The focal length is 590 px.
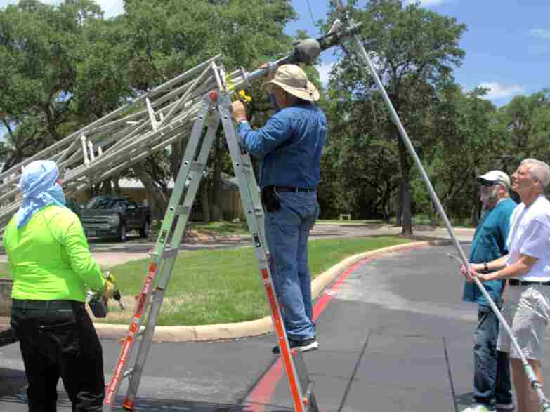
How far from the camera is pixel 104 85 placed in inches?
814

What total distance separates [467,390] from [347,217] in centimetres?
5255

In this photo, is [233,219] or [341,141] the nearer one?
[341,141]

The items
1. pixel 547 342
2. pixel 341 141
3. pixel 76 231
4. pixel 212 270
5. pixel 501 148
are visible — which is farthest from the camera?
pixel 501 148

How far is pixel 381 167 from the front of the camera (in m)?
50.7

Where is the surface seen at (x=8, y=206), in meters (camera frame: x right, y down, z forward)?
(-2.14, 0.00, 4.72)

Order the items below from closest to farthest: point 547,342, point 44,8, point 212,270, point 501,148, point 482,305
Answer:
1. point 482,305
2. point 547,342
3. point 212,270
4. point 44,8
5. point 501,148

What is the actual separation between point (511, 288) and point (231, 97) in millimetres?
2284

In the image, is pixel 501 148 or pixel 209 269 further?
pixel 501 148

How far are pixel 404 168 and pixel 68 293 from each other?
76.3ft

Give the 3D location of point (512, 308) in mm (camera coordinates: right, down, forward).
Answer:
(1602, 692, 4001)

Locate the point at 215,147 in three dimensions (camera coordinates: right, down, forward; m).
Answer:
(-3.23, -3.16, 31.96)

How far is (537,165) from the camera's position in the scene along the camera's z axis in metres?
4.02

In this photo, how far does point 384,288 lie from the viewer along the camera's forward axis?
11.4 metres

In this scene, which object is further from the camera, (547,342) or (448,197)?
(448,197)

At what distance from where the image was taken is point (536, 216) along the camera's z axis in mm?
3830

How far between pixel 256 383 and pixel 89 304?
2.16 meters

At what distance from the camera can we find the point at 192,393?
4.99 m

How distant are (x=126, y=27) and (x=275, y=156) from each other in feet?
63.9

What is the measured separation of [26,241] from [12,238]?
14 cm

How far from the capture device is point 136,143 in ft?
13.8

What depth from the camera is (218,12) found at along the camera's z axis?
21529 millimetres

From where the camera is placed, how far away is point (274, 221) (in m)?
3.66
